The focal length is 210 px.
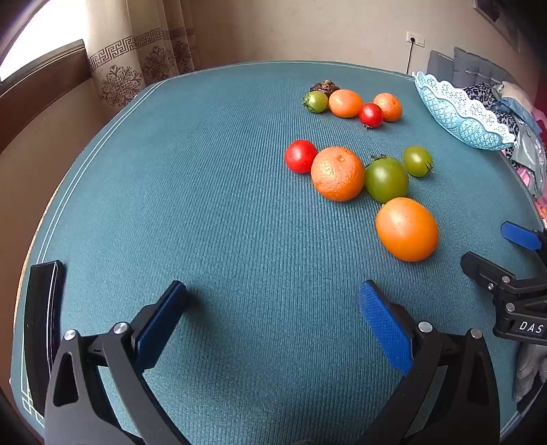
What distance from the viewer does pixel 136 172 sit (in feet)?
0.576

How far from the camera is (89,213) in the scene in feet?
0.493

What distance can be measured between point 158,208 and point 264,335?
0.394 ft

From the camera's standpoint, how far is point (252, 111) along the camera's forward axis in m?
0.225

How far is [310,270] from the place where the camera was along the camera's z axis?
119mm

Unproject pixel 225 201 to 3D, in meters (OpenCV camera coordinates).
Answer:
(-0.032, -0.017, 0.148)

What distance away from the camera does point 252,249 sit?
127 millimetres

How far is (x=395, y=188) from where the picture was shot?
0.125 metres

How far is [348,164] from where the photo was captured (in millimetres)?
125

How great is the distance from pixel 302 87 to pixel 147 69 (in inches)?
23.85

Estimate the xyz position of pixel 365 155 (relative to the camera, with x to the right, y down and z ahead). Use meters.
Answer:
(0.088, -0.064, 0.174)

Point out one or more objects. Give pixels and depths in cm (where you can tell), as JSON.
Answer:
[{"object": "light blue lace basket", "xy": [461, 116]}, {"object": "small green tomato", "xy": [416, 160], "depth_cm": 14.4}, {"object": "red tomato", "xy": [301, 156], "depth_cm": 14.7}, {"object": "orange tomato", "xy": [406, 228], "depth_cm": 10.1}, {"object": "mandarin", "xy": [337, 173], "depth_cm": 12.5}, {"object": "teal table mat", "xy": [204, 205], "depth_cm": 14.7}]

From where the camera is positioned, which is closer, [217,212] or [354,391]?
[354,391]

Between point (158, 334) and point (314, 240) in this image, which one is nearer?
point (158, 334)

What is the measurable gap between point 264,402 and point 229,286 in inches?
2.70

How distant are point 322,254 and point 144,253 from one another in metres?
0.119

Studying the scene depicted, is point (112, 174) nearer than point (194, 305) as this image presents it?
No

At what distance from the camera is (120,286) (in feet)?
0.370
